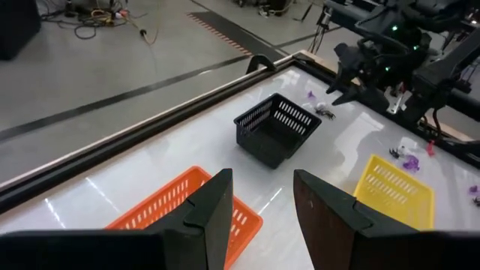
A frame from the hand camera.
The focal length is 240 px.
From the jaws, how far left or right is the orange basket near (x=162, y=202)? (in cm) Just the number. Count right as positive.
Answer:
-10.4
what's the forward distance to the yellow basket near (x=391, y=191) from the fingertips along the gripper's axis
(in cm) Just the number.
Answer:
28.2
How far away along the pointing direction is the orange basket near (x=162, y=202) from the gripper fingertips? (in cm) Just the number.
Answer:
14.5
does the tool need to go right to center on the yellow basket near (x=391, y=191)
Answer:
yes
